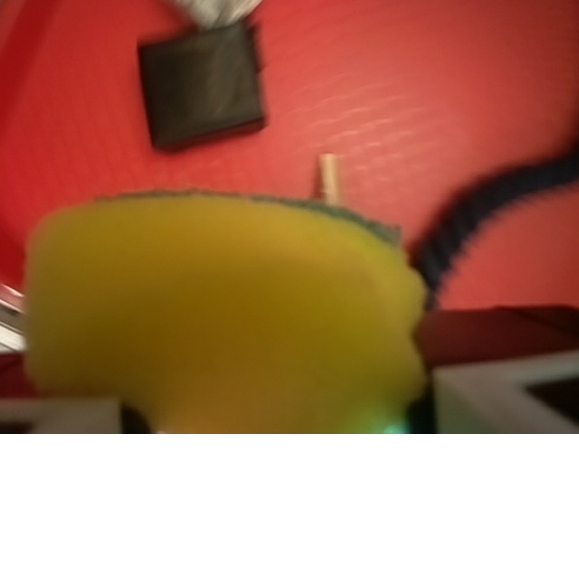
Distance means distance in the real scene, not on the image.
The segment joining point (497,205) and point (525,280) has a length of 4.4 cm.
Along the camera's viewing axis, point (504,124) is 17.8 cm out.
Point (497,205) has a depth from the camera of 17.1 cm.
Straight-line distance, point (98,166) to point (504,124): 18.5 cm.
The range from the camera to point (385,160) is 17.5 cm.
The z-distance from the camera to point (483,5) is 17.1 cm.
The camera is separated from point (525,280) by 18.6 cm.
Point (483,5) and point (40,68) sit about 20.1 cm from each other.
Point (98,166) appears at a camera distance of 16.8 cm.
